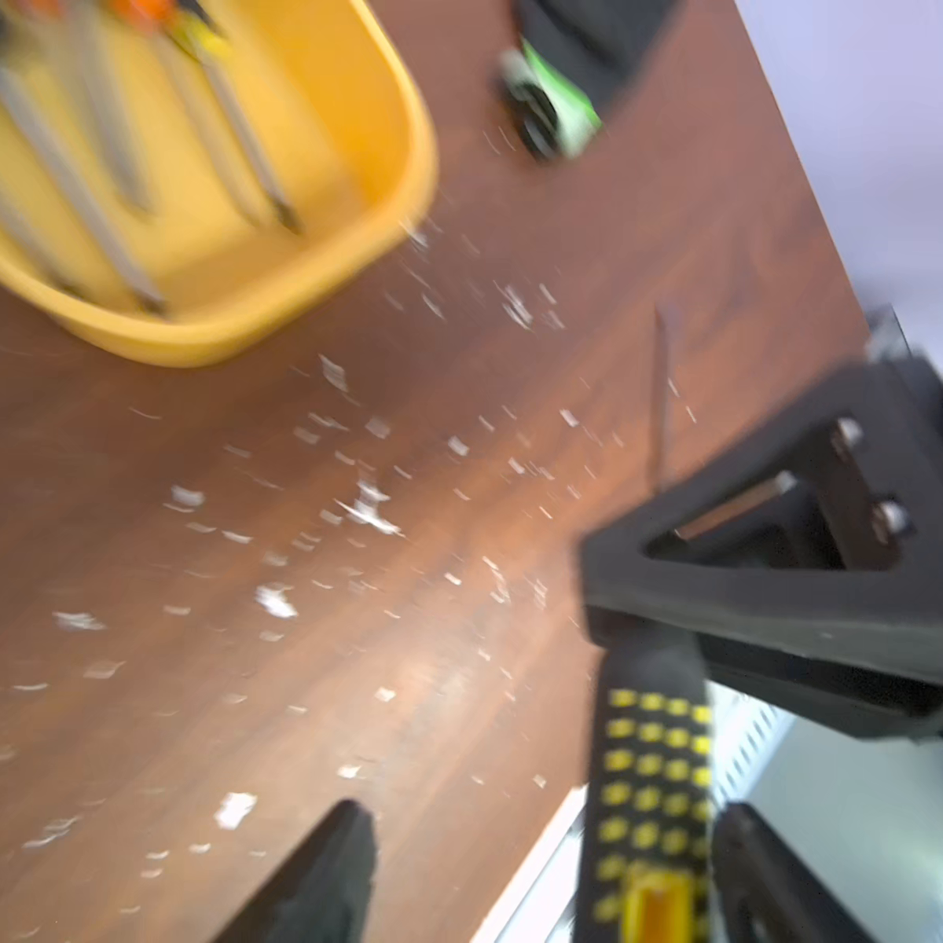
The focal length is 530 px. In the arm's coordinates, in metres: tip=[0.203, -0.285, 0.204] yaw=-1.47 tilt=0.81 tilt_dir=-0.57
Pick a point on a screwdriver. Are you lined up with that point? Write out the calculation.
Screwdriver: pixel (655, 767)
Spot straight below the gripper: (322, 673)
Offset right in the image ≈ 0.020 m
Offset up in the image ≈ 0.006 m, after correcting for the viewing angle (in raw pixels, the point is below the landing spot)
Image right, in the arm's axes = (cos(yaw), sin(yaw)) = (cos(-1.47), sin(-1.47)) = (0.101, -0.995)
Image up, in the arm's axes = (-sin(yaw), cos(yaw)) = (0.995, 0.101)
Move = offset right × image right + offset up × image up = 0.020 × (0.101, -0.995) + 0.006 × (0.995, 0.101) = (0.008, -0.019) m
Target = tip + move = (0.203, -0.285) + (0.008, -0.019) = (0.211, -0.304) m
Distance to move = √(0.008² + (-0.019)²) = 0.021 m
Lined up (within 0.02 m)? 0.021 ≥ 0.02, so no
